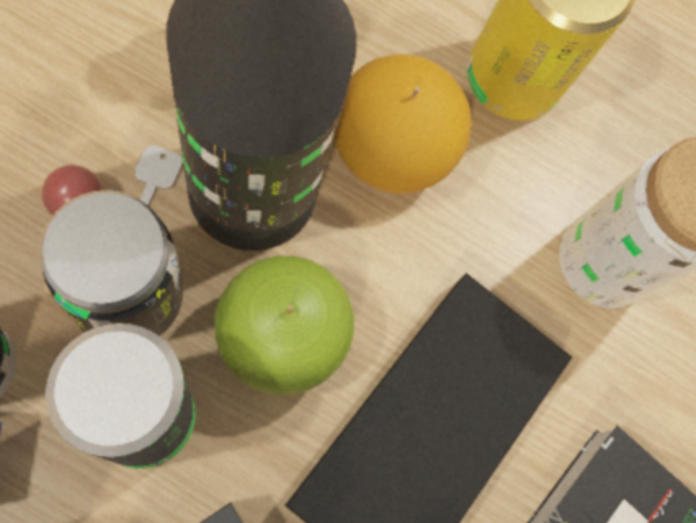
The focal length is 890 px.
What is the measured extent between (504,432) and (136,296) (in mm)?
213

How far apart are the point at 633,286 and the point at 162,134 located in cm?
28.8

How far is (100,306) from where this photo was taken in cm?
40.9

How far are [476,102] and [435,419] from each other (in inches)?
8.20

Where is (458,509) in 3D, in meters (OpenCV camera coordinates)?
(0.059, 0.131, 0.479)

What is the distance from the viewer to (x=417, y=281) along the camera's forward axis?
0.53 metres

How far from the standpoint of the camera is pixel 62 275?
40.9cm

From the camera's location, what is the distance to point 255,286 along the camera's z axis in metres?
0.46

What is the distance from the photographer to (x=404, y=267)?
53.6 cm

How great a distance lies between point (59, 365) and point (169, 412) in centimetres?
4.7

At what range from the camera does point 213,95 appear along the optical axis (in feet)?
1.12

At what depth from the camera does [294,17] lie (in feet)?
1.03

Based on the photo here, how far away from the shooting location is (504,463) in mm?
513

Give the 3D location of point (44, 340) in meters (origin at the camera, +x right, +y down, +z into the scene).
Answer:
(-0.164, 0.042, 0.500)
